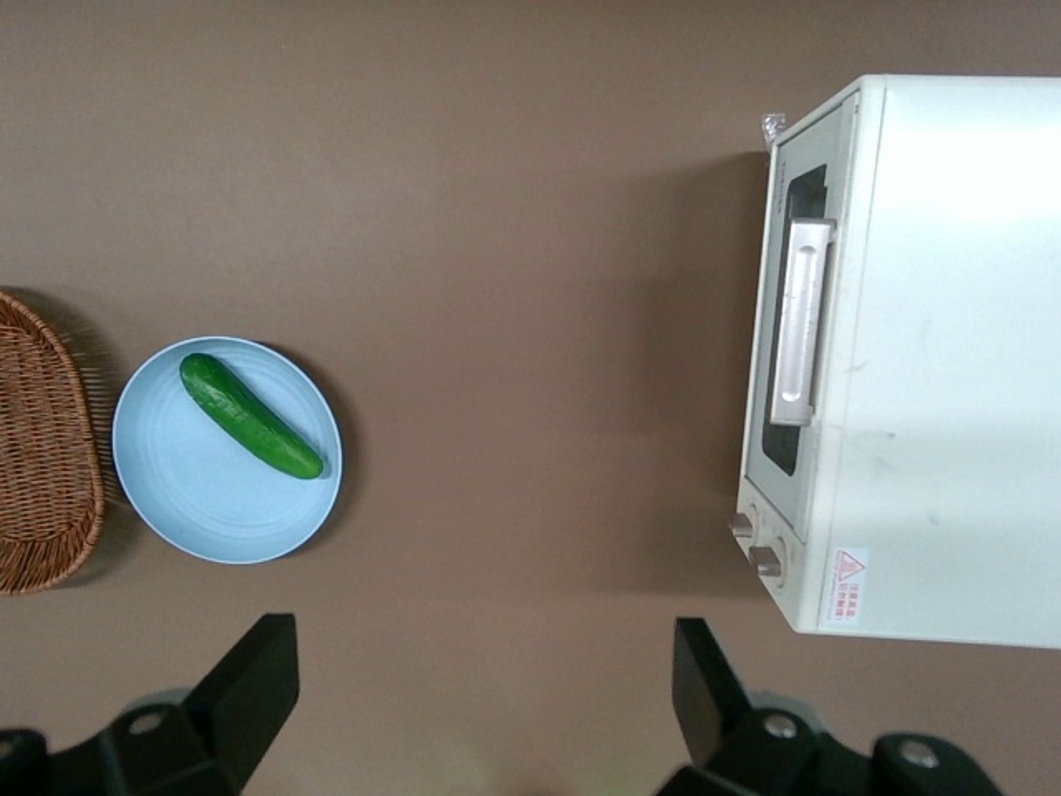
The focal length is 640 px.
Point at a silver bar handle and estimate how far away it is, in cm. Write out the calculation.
Pixel: (808, 232)
Opposite edges: (787, 423), (812, 219)
Apparent size = sqrt((812 - 787)**2 + (423 - 219)**2) = 206 px
Physical size ~ 13.2 cm
Depth = focal length * physical size / apparent size = 640 * 13.2 / 206 = 41.0 cm
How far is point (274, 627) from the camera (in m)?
0.128
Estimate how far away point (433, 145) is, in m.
0.580
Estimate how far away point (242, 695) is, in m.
0.111
